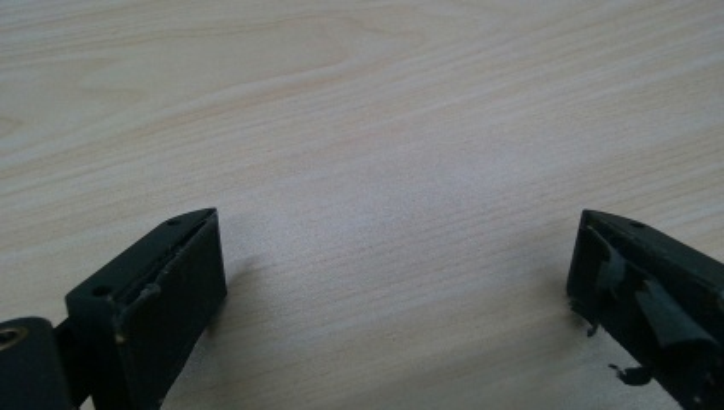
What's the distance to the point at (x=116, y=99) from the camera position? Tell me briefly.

That's 0.132 metres.

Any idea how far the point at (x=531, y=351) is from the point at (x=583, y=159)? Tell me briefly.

I'd say 0.063 metres.

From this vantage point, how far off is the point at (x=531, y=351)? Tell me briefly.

Estimated at 0.093 metres.

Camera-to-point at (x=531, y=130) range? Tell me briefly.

Depth: 0.122 metres.

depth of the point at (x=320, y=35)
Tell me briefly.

Around 0.144 metres.

